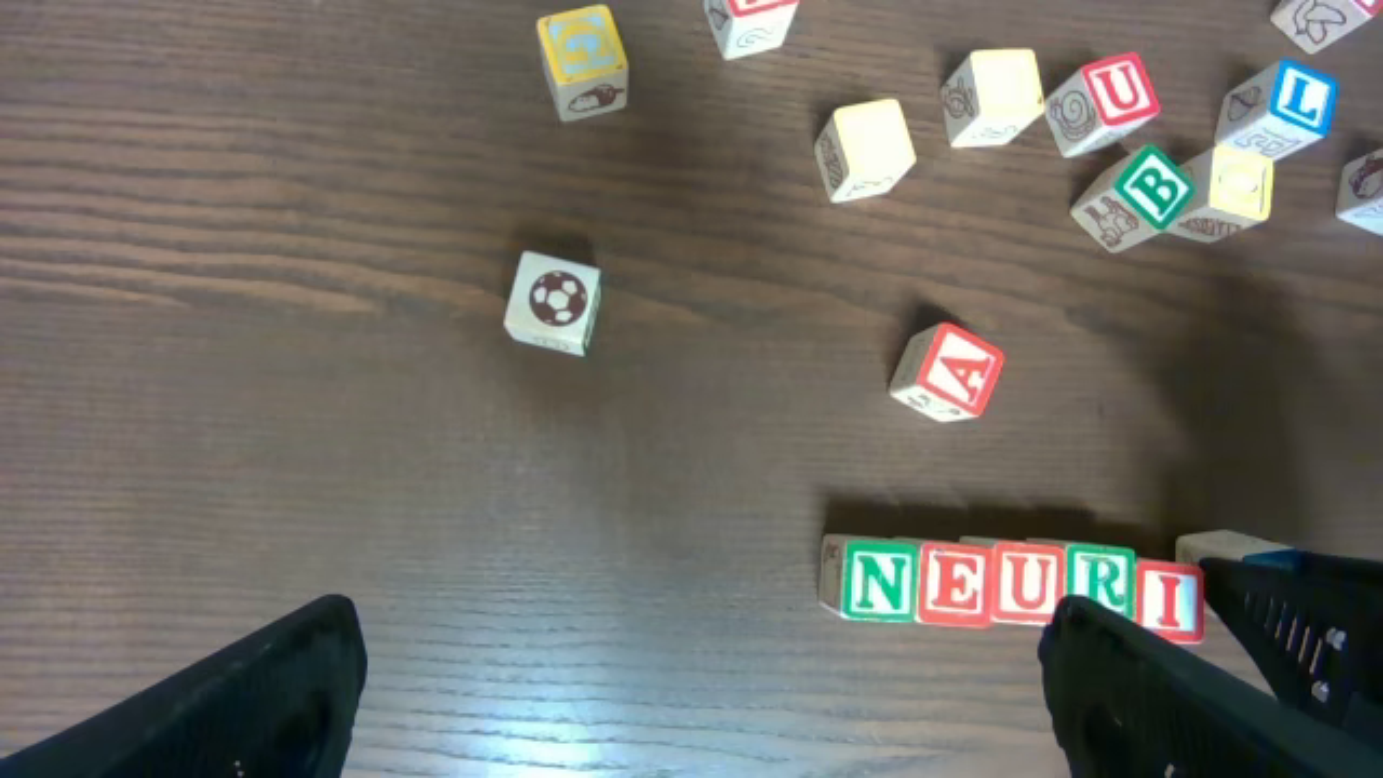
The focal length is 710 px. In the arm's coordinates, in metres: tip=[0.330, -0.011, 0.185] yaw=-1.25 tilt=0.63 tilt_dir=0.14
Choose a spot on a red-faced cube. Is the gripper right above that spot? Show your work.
Red-faced cube: at (1170, 582)
Where the gripper would land: (629, 549)
Error right in the picture ≈ 0.214 m
Error up in the picture ≈ -0.011 m
Picture right, in the arm's axes = (cos(yaw), sin(yaw)) = (cos(-1.25), sin(-1.25)) = (0.315, -0.949)
Picture up, in the arm's axes = (-sin(yaw), cos(yaw)) = (0.949, 0.315)
Move = error right × picture right + error up × picture up = 0.214 × (0.315, -0.949) + (-0.011) × (0.949, 0.315) = (0.057, -0.207) m
Target = tip + move = (0.330, -0.011) + (0.057, -0.207) = (0.387, -0.218) m
Distance to move = √(0.057² + (-0.207)²) = 0.215 m
Lined up (within 0.02 m)? 0.215 ≥ 0.02, so no
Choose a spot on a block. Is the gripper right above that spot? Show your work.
Block: at (601, 78)
Where the gripper would land: (629, 549)
Error right in the picture ≈ -0.017 m
Error up in the picture ≈ 0.186 m
Picture right, in the arm's axes = (cos(yaw), sin(yaw)) = (cos(-1.25), sin(-1.25)) = (0.315, -0.949)
Picture up, in the arm's axes = (-sin(yaw), cos(yaw)) = (0.949, 0.315)
Move = error right × picture right + error up × picture up = -0.017 × (0.315, -0.949) + 0.186 × (0.949, 0.315) = (0.171, 0.075) m
Target = tip + move = (0.330, -0.011) + (0.171, 0.075) = (0.501, 0.064) m
Distance to move = √(0.171² + 0.075²) = 0.187 m
Lined up (within 0.02 m)? 0.187 ≥ 0.02, so no
